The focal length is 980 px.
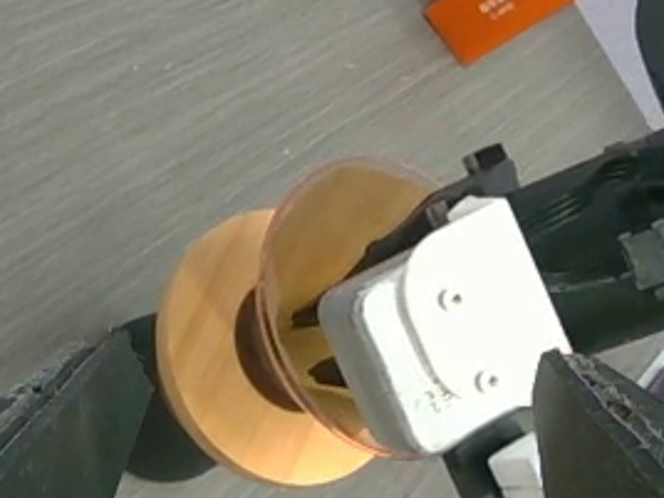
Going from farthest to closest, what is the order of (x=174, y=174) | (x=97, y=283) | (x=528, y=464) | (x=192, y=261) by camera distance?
(x=174, y=174), (x=97, y=283), (x=192, y=261), (x=528, y=464)

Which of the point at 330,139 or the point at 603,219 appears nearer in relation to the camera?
the point at 603,219

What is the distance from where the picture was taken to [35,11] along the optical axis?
1.836ft

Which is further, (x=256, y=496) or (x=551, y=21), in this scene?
(x=551, y=21)

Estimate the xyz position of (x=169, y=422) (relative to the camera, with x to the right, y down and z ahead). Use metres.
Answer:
(-0.076, 0.082, 0.461)

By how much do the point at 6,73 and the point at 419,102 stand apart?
300 mm

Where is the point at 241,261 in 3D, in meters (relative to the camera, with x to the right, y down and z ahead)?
(-0.038, 0.005, 0.413)

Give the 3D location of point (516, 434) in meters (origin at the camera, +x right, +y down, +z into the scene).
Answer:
(0.042, 0.042, 0.218)

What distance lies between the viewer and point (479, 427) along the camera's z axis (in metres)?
0.213

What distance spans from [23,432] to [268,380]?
30.1cm

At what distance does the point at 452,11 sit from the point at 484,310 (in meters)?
0.551

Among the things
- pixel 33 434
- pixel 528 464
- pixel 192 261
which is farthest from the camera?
pixel 192 261

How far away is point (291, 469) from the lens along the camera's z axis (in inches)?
15.62

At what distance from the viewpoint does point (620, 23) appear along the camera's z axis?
85.4 cm

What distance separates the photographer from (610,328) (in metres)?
0.277

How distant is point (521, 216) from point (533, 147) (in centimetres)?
50.4

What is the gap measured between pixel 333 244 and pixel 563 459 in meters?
0.240

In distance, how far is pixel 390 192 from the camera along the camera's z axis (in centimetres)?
37.9

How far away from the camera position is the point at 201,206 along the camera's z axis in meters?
0.582

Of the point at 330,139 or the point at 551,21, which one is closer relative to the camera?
the point at 330,139

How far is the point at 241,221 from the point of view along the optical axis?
41.9 cm

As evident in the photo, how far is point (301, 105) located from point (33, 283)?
8.83 inches

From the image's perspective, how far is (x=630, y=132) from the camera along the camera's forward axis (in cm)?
85.2
